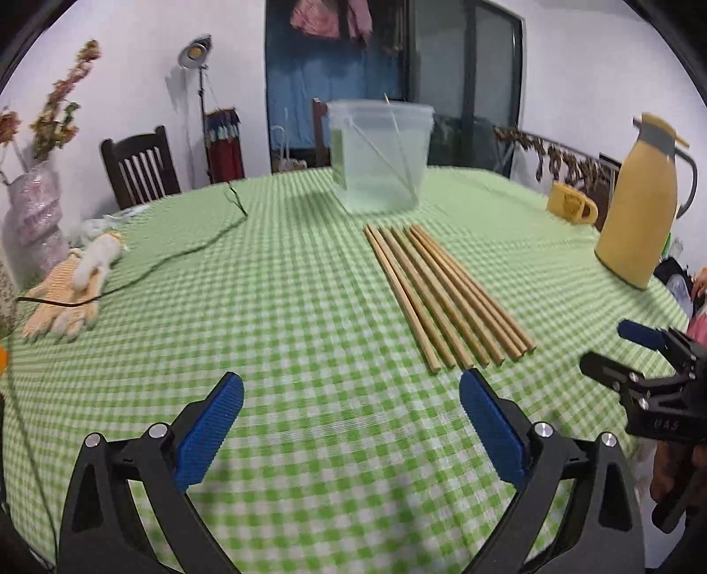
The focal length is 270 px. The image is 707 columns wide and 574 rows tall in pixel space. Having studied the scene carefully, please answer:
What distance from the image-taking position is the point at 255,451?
0.14 m

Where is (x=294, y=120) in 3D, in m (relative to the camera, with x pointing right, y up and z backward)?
(-0.642, 2.027, -2.574)

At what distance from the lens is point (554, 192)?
0.46 m

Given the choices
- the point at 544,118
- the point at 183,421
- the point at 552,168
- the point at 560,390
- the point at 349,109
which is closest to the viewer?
the point at 183,421

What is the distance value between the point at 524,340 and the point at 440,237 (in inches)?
7.54

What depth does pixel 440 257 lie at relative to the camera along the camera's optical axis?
0.30m

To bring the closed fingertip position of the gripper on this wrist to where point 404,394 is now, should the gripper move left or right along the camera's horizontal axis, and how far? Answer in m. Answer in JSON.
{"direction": "right", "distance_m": 0.037}

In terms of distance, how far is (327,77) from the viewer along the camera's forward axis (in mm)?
2313

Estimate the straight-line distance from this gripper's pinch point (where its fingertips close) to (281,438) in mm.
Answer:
67

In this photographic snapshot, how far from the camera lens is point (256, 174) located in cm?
175.5

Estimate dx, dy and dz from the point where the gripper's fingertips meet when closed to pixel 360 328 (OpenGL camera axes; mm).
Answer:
(9, 10, -89)

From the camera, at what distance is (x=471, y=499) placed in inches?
4.34

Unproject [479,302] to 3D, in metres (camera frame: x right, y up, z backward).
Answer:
(0.124, -0.005, -0.241)

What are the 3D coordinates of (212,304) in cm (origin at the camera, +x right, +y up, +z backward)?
(-13.4, -0.6, -24.1)

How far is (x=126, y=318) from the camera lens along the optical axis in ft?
0.72

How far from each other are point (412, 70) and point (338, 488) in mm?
2419

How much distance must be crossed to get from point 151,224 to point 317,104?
896 millimetres

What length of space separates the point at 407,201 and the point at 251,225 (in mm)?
252

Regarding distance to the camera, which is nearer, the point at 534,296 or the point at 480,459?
the point at 480,459

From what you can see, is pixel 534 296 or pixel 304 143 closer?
pixel 534 296

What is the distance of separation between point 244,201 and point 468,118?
7.732ft

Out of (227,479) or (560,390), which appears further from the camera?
(560,390)

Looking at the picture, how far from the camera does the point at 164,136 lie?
0.72 m

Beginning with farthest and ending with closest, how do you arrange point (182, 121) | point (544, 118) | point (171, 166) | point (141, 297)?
1. point (544, 118)
2. point (182, 121)
3. point (171, 166)
4. point (141, 297)

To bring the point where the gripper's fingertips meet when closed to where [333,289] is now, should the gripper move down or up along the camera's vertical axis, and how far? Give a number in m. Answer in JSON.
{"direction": "up", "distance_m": 0.042}

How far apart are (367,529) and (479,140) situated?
280.8cm

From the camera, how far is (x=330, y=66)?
7.282 feet
